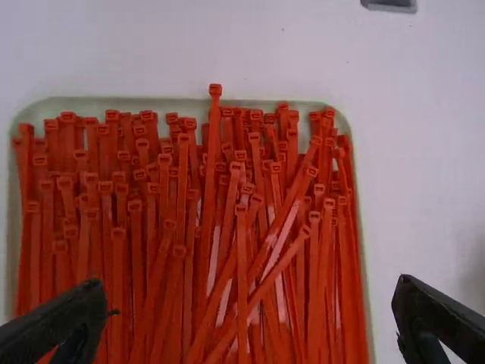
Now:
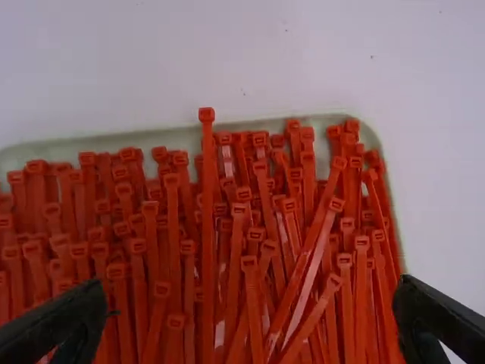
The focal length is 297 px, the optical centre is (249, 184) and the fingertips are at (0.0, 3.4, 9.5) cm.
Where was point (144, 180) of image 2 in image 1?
[158, 138]
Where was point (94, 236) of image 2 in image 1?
[117, 178]
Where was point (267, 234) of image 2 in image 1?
[256, 190]
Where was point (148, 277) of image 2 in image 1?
[159, 214]
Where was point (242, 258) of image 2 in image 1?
[236, 205]
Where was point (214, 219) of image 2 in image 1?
[214, 174]
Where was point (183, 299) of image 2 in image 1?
[186, 235]
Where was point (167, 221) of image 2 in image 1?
[178, 171]
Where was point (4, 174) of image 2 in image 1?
[41, 121]
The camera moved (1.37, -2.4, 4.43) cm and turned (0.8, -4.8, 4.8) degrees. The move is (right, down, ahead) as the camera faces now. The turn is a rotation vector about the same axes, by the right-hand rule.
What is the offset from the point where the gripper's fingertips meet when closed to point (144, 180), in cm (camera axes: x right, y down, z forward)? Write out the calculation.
In image 1: (158, 138)
Lens distortion: small
Without the rotation = (158, 138) rotated by (-0.8, 4.8, -4.8) degrees = (181, 150)
Disparity in x = 181 - 144 = 37 px
Pixels from centre = 181 - 249 = -68 px
Depth = (focal length * move right - pixels from centre * move ahead) / disparity = (297 * 1.37 - (-68) * 4.43) / 37 = (406.89 - (-301.24)) / 37 = 708.13 / 37 = 19.1 cm
Right of the camera = (x - centre x) * depth / focal length = (144 - 249) * 19.1 / 297 = -6.8 cm
Down from the camera = (y - centre y) * depth / focal length = (180 - 184) * 19.1 / 297 = -0.3 cm
Offset = (right, down, depth) - fingertips = (-6.8, -0.3, 19.1) - (0.0, 3.4, 9.5) = (-6.8, -3.7, 9.6) cm
If I closed now, would that point be between the fingertips? no
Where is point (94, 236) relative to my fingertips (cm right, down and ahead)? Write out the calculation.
In image 1: (117, 178)
Lens distortion: small
Without the rotation = (117, 178) rotated by (-0.8, 4.8, -4.8) degrees = (146, 192)
Disparity in x = 146 - 94 = 52 px
Pixels from centre = 146 - 249 = -103 px
Depth = (focal length * move right - pixels from centre * move ahead) / disparity = (297 * 1.37 - (-103) * 4.43) / 52 = (406.89 - (-456.29)) / 52 = 863.18 / 52 = 16.6 cm
Right of the camera = (x - centre x) * depth / focal length = (94 - 249) * 16.6 / 297 = -8.7 cm
Down from the camera = (y - centre y) * depth / focal length = (236 - 184) * 16.6 / 297 = 2.9 cm
Offset = (right, down, depth) - fingertips = (-8.7, 2.9, 16.6) - (0.0, 3.4, 9.5) = (-8.7, -0.5, 7.1) cm
If I closed now, would that point be between the fingertips? no
